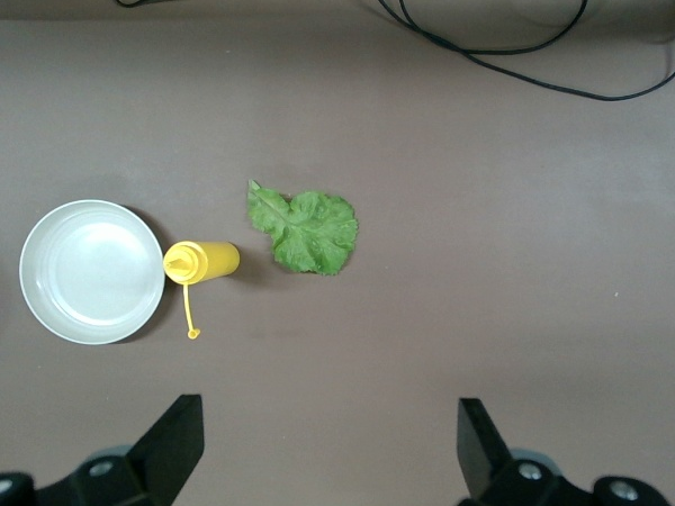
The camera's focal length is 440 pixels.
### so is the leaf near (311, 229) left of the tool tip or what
yes

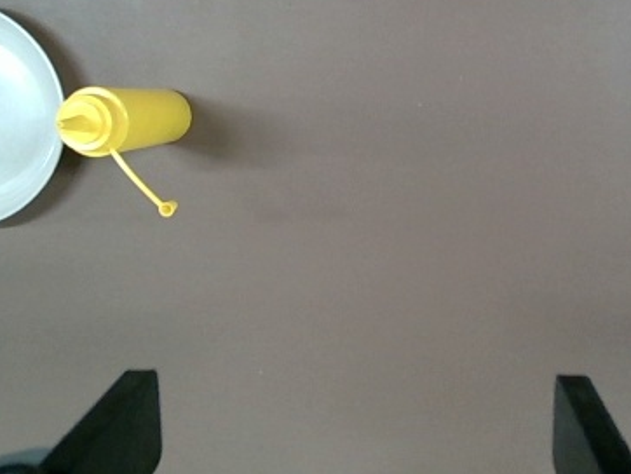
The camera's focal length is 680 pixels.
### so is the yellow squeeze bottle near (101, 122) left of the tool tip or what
yes

